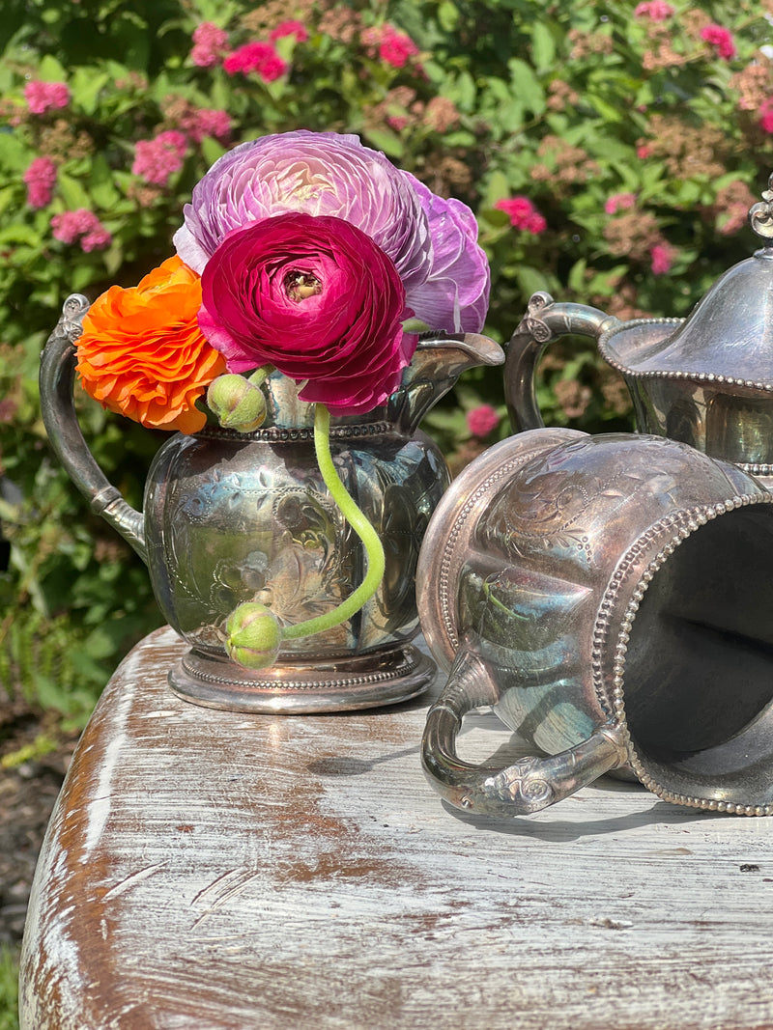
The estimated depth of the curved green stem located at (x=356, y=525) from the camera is 55.1 cm.
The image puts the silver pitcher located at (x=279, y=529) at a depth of 57.0 cm.
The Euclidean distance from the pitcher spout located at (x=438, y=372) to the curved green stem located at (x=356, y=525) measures 8.2 cm.
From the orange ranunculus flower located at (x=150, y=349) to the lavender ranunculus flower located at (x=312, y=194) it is 7.2 cm.
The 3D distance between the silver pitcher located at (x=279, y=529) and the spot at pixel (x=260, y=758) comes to 7.4 cm.
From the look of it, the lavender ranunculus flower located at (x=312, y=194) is 54.8 cm from the camera.
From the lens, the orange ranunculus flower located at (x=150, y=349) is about 56.3 cm away.
